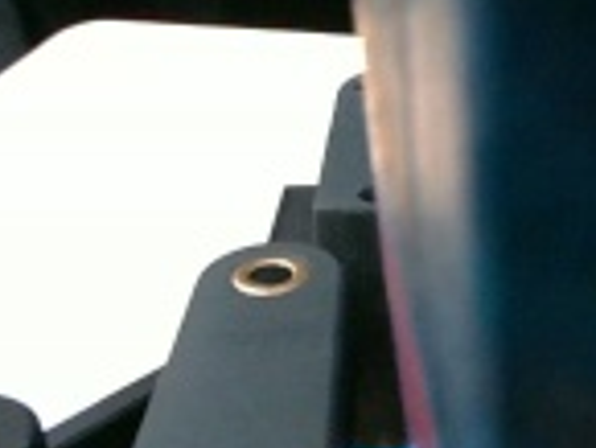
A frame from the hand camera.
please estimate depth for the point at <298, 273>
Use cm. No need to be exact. About 8 cm
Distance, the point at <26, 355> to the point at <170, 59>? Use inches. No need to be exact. About 9 in
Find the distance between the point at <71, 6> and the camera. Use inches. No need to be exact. About 61 in
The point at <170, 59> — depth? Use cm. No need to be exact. About 55 cm
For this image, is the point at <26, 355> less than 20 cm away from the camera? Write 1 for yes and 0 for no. 0
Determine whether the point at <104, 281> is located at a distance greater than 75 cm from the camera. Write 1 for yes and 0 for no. 0
